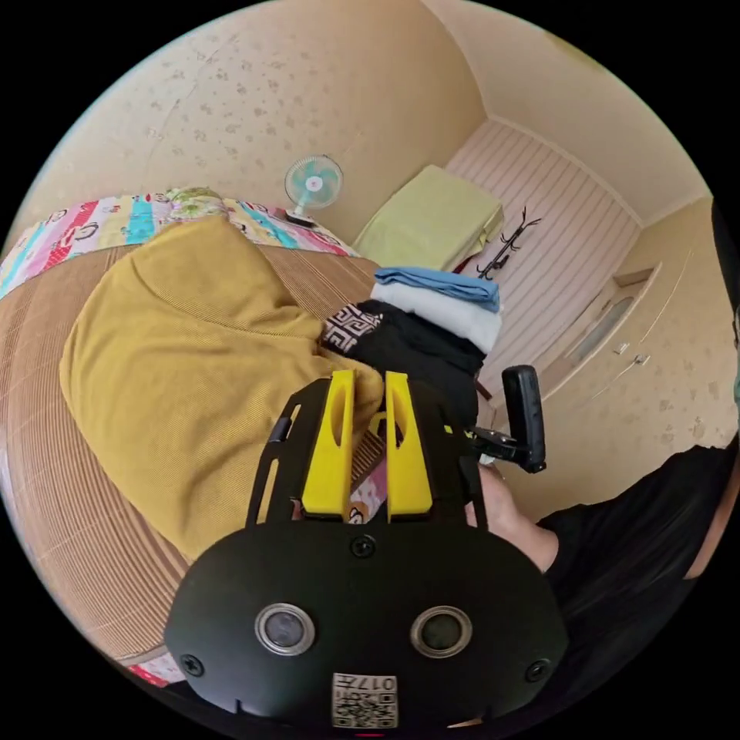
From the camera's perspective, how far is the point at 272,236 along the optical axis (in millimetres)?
863

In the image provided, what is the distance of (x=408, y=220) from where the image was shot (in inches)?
74.05

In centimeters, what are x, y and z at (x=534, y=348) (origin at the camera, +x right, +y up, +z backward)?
(194.3, 33.9, -219.2)

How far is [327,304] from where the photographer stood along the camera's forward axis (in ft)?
2.200

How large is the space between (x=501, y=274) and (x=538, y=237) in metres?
0.659

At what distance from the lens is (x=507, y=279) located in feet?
6.792

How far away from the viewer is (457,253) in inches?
71.44

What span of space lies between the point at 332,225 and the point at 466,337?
76.11 inches

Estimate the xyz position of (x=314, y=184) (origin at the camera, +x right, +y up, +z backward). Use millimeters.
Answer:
(-382, 1251, -1056)

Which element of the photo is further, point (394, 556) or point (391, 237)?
point (391, 237)

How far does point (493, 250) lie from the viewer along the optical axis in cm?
195.3

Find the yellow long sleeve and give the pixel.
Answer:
[178, 361]

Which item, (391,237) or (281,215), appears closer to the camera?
(281,215)

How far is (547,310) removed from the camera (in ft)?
6.442

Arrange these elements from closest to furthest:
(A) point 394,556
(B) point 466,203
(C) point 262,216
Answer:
(A) point 394,556, (C) point 262,216, (B) point 466,203

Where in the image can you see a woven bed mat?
[47,477]

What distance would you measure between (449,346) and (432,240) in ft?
5.966

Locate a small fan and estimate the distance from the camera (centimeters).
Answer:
(313, 185), 106.0 centimeters

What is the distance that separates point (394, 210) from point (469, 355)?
219.0cm

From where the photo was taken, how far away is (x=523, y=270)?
6.377 feet

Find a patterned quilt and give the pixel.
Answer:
(116,220)
